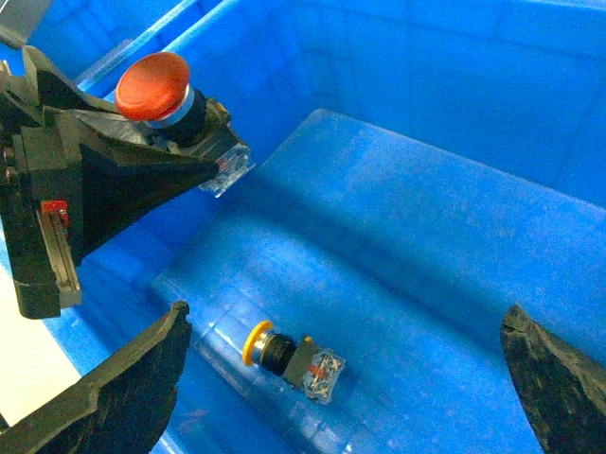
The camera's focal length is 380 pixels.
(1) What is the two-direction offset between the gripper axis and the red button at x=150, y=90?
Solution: left by 3.2 in, up by 1.7 in
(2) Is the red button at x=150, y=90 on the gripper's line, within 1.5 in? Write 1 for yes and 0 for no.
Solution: 0
